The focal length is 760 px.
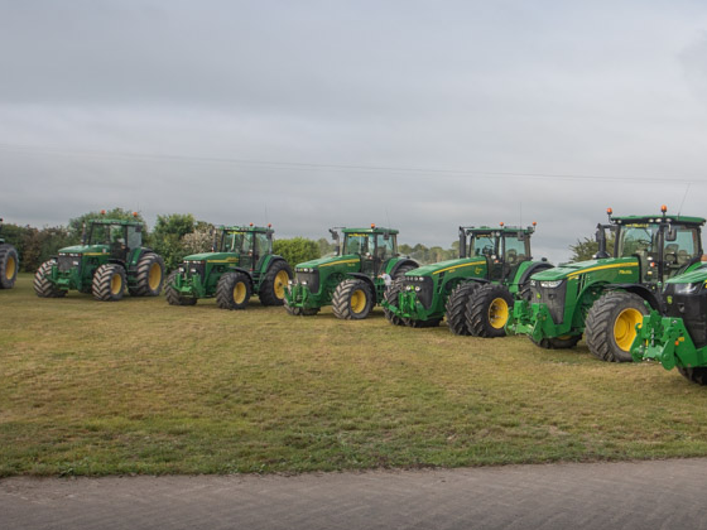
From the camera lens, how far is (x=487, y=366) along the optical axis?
11568 mm

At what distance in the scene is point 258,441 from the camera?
265 inches

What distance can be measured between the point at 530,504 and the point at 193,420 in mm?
3774

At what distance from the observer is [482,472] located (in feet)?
19.1

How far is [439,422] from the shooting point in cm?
749

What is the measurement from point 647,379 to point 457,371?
2684mm

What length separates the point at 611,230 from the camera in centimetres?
1358

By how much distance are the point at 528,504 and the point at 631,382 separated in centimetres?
542

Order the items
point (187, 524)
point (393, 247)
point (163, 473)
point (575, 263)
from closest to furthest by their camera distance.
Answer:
1. point (187, 524)
2. point (163, 473)
3. point (575, 263)
4. point (393, 247)

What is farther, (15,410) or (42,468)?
(15,410)

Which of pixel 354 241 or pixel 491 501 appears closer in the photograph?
pixel 491 501

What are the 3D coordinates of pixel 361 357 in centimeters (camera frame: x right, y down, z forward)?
(15, 152, 1241)

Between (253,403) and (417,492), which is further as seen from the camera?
(253,403)

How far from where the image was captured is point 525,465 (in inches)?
237

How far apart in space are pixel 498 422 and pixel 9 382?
19.2 ft

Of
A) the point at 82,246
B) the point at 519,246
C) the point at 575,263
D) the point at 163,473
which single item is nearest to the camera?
the point at 163,473

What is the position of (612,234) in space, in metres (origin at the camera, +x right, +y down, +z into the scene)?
(4.79, -0.57, 13.57)

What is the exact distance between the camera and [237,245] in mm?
24456

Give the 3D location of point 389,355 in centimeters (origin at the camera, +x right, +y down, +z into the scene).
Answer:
(63, 153, 1279)

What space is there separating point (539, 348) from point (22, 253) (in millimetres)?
39989

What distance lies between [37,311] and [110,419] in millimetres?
13407

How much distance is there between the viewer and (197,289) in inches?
923

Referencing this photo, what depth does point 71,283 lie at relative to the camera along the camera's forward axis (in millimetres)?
25098
